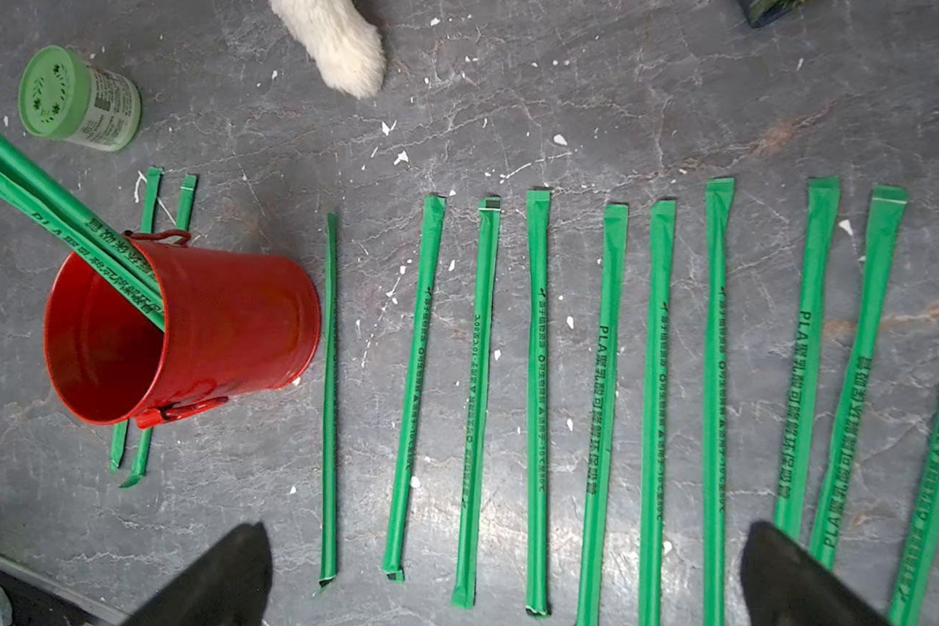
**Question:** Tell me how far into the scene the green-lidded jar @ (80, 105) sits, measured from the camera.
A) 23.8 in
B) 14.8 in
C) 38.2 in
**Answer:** B)

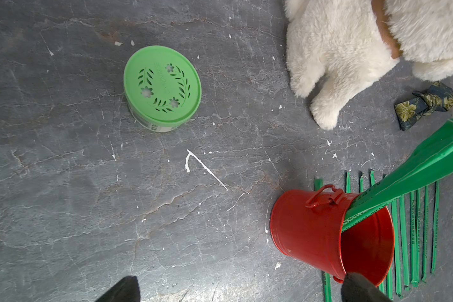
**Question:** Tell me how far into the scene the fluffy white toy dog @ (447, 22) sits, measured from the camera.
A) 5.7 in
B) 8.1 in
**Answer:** B)

